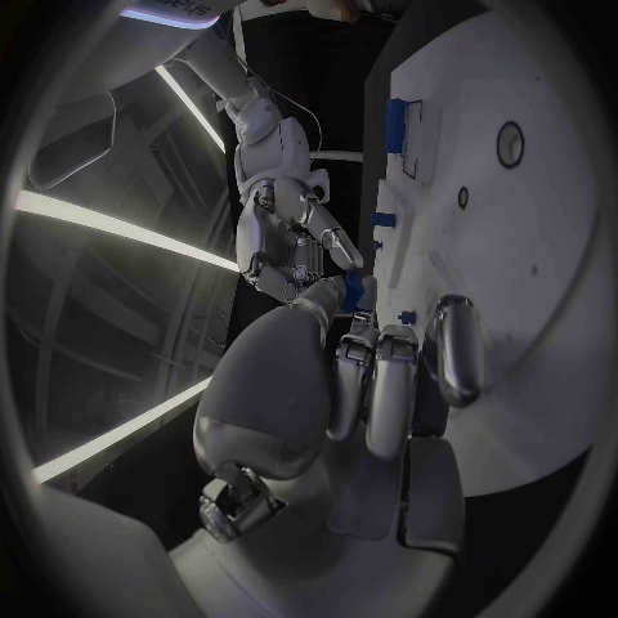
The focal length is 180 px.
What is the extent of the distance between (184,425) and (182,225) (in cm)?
206.9

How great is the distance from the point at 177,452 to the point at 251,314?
1.052 metres

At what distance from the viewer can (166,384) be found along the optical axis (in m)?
1.703

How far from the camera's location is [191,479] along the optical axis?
61.2cm

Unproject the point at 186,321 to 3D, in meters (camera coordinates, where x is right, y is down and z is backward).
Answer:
(-1.724, 0.126, -2.067)

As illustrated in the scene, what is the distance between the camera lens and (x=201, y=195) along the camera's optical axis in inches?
82.62

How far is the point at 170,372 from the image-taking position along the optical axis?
1.789 meters

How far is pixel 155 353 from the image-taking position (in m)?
1.603

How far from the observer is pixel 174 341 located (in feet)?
6.264

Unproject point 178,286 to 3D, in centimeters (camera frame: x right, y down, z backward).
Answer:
(-183.1, -25.6, -201.6)

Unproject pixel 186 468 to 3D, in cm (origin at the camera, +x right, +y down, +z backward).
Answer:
(-66.4, 67.0, -64.8)

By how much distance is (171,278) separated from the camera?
189.7 centimetres

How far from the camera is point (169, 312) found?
1.859 metres

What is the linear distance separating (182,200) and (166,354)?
1650 millimetres

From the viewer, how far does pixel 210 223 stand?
2.417m
